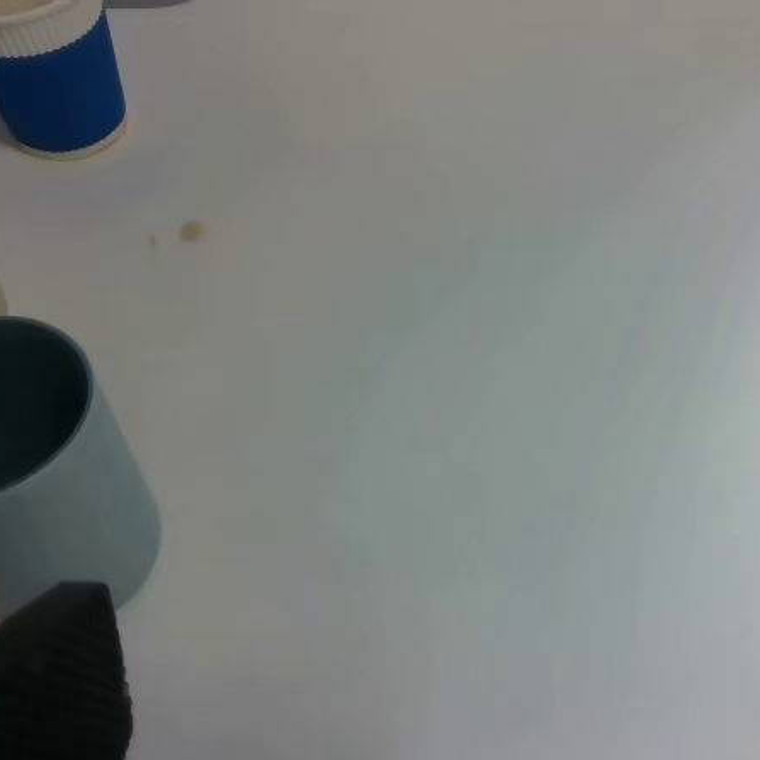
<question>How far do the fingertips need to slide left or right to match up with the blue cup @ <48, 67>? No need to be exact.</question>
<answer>left 0.21 meters</answer>
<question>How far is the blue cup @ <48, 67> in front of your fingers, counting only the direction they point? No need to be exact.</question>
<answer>0.39 meters</answer>
